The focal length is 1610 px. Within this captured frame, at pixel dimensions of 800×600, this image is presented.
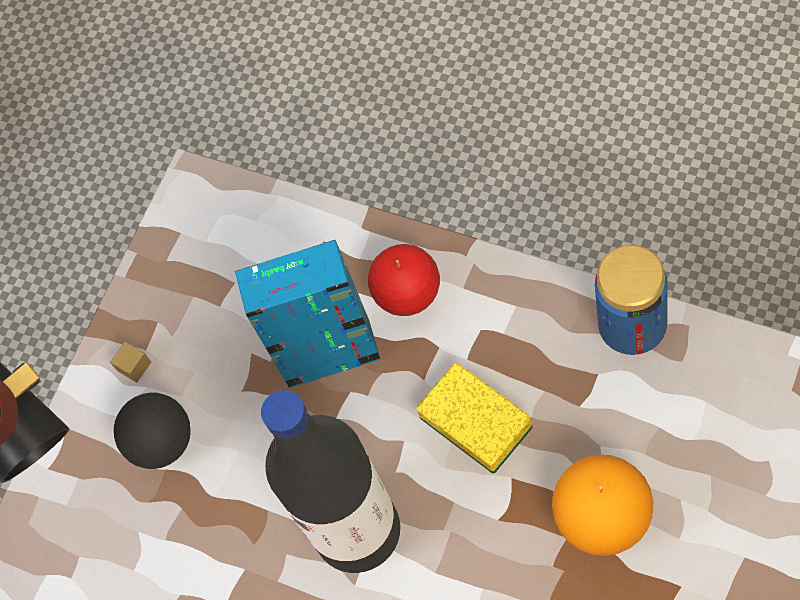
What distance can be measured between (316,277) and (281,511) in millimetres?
229

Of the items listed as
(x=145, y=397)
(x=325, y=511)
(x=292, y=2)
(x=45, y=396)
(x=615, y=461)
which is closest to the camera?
(x=325, y=511)

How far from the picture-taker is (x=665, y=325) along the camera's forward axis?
4.558 feet

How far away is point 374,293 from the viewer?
4.667ft

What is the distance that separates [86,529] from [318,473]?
1.103 feet

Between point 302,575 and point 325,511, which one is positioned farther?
point 302,575

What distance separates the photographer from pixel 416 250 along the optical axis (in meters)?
1.423

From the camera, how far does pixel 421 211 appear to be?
2.308 m

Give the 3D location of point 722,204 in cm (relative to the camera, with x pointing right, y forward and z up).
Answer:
(44.9, 224.4, 13.3)

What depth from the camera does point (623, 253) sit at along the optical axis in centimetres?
132.9

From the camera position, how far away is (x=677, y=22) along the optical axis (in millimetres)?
2372

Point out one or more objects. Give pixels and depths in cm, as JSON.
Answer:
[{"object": "sponge", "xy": [474, 417], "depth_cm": 137.8}, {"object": "block", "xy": [130, 362], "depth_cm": 145.1}]

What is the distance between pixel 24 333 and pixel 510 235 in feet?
2.338

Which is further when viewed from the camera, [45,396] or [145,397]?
[45,396]

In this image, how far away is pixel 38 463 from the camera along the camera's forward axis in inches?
57.08

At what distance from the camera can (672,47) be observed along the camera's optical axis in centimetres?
235.7

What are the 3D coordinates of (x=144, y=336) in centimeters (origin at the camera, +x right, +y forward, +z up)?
(-23.6, 148.6, -3.4)

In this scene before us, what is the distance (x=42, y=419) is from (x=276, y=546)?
0.764 feet
